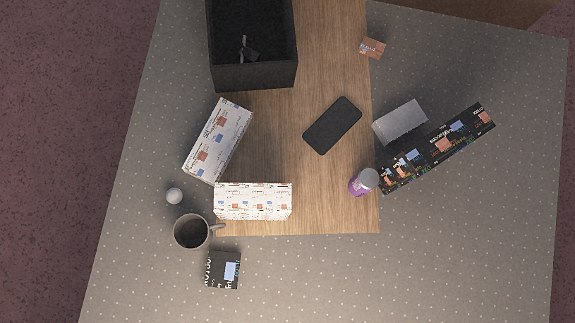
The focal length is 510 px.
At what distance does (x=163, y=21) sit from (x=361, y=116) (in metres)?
0.574

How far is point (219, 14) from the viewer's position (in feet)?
4.430

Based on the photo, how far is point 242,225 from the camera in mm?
1247

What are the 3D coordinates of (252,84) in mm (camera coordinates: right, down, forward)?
(-88, -191, 1277)

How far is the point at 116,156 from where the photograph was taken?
1.881 meters

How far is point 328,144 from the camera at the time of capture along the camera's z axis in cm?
129.2

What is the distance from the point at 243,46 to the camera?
1280 mm

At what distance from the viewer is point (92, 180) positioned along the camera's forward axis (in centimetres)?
185.9

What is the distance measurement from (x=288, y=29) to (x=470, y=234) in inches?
26.62

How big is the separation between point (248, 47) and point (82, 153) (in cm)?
88.8

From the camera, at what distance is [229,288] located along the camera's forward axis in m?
1.189

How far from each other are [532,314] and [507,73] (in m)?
0.619

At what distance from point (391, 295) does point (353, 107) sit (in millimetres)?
475

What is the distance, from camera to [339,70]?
4.402ft

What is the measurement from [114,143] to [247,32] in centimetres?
81.2

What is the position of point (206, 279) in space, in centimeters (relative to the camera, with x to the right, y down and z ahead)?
(-18.8, 27.4, 118.9)

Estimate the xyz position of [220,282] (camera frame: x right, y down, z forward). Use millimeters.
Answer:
(-156, 281, 1190)

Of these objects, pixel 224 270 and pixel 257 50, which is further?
pixel 257 50

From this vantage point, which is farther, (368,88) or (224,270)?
(368,88)

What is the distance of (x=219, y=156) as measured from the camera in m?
1.222
